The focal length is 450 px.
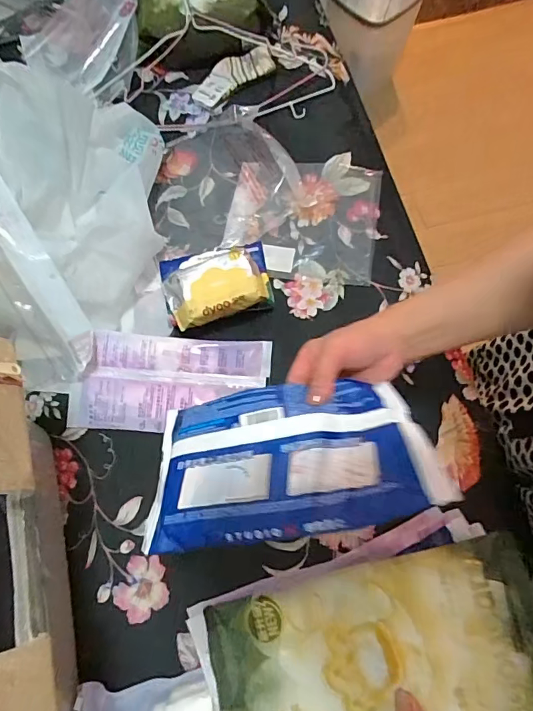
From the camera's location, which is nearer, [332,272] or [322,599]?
[322,599]

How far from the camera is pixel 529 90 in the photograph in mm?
1647

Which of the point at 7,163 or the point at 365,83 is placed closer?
the point at 7,163

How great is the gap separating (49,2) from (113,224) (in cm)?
55.1

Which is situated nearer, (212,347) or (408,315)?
(408,315)

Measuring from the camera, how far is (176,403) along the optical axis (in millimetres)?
616

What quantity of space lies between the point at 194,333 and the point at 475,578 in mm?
434

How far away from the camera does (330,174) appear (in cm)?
70.1

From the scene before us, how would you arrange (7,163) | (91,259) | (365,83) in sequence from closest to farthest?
(7,163), (91,259), (365,83)

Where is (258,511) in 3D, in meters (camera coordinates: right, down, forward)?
(-0.006, 0.114, 0.332)

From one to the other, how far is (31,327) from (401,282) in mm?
514

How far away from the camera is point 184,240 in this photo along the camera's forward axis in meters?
0.703

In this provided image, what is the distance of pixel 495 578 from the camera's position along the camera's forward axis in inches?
13.43

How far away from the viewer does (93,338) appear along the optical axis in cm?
60.6

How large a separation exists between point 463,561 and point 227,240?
52.3 centimetres

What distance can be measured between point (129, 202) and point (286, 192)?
246 millimetres

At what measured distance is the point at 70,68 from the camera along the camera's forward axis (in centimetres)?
79.4

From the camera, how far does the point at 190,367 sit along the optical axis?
62.2 cm

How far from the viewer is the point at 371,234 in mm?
680

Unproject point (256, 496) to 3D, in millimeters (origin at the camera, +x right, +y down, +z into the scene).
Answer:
(-7, 105, 339)

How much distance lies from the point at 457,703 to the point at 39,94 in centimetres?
73.0

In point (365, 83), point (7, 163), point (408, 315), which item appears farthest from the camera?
point (365, 83)

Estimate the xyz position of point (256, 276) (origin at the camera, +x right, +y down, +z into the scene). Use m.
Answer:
(-0.014, -0.108, 0.609)
